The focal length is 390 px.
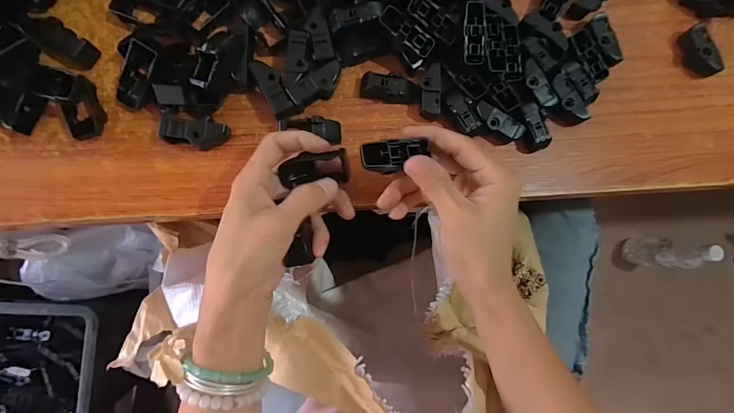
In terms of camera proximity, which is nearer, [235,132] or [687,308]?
[235,132]

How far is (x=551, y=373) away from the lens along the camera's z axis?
0.931ft

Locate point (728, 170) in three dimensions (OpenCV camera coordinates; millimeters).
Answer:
(328, -33, 351)

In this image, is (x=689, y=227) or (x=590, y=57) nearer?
(x=590, y=57)

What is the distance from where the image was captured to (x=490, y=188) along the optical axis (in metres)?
0.247

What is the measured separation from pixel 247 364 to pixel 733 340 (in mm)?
1264

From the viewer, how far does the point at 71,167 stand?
30.1 cm

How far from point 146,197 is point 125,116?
0.219 feet

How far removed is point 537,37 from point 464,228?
0.652 feet

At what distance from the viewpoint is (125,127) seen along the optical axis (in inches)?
12.09

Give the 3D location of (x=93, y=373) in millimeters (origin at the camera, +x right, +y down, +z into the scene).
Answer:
(-387, 237, 551)

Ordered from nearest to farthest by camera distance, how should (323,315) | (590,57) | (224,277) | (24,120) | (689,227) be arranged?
1. (224,277)
2. (24,120)
3. (590,57)
4. (323,315)
5. (689,227)

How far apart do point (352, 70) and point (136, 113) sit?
17.8cm

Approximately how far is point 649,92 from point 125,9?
46.0cm

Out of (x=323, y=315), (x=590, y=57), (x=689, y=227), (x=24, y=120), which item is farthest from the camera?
(x=689, y=227)

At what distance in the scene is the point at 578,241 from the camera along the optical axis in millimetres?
482

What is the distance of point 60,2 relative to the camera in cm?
31.0

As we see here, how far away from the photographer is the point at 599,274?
1.121 meters

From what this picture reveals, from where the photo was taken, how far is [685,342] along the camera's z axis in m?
1.031

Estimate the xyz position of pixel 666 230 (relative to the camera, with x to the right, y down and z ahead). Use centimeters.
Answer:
(74.6, 6.0, 96.5)

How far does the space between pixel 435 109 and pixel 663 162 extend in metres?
0.218

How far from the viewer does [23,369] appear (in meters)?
0.587

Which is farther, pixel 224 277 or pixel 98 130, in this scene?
pixel 98 130
